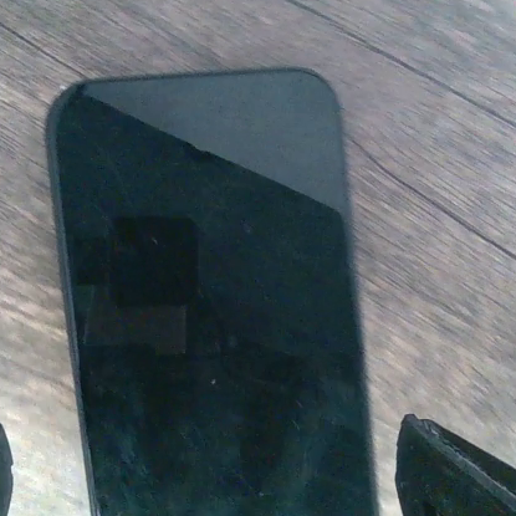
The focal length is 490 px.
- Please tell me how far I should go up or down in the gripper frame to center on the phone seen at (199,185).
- 4.1 cm up
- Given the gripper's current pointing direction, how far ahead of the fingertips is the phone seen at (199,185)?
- 4.3 cm
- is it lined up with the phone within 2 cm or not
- no
